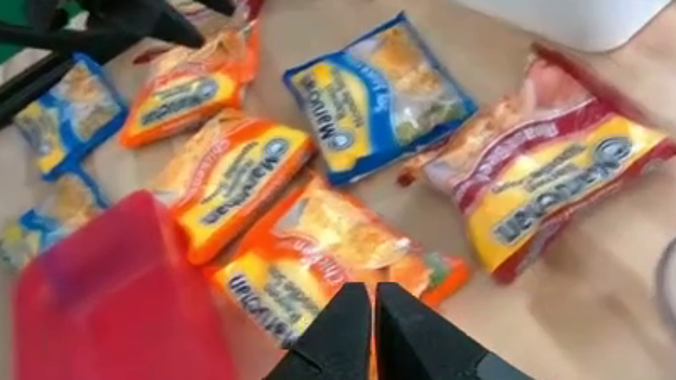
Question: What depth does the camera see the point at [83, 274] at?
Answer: 43.3cm.

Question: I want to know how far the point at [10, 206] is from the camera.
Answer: 58.6cm.

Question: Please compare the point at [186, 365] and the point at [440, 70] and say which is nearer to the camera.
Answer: The point at [186, 365].

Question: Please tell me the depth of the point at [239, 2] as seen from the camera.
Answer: 61.4cm.

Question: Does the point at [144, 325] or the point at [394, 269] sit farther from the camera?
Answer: The point at [144, 325].

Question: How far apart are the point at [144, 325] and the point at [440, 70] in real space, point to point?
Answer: 30.2cm.

